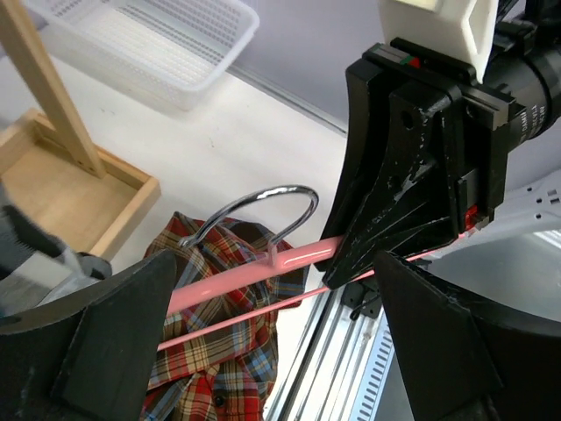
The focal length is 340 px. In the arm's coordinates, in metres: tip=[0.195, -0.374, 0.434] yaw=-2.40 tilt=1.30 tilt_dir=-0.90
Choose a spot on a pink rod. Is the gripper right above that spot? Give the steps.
Pink rod: at (237, 281)
Going straight down, the gripper lands at: (258, 280)
Offset right in the image ≈ -0.011 m
Offset up in the image ≈ 0.000 m
Image right, in the arm's axes = (cos(yaw), sin(yaw)) = (cos(-2.40), sin(-2.40)) = (-0.737, -0.675)
Image up, in the arm's axes = (-sin(yaw), cos(yaw)) = (0.675, -0.737)
Move = offset right × image right + offset up × image up = -0.011 × (-0.737, -0.675) + 0.000 × (0.675, -0.737) = (0.008, 0.007) m
Goal = tip + move = (0.195, -0.374) + (0.008, 0.007) = (0.203, -0.367) m
Distance to move = √(0.008² + 0.007²) = 0.011 m
Lined up (within 0.02 m)? 0.011 < 0.02, so yes
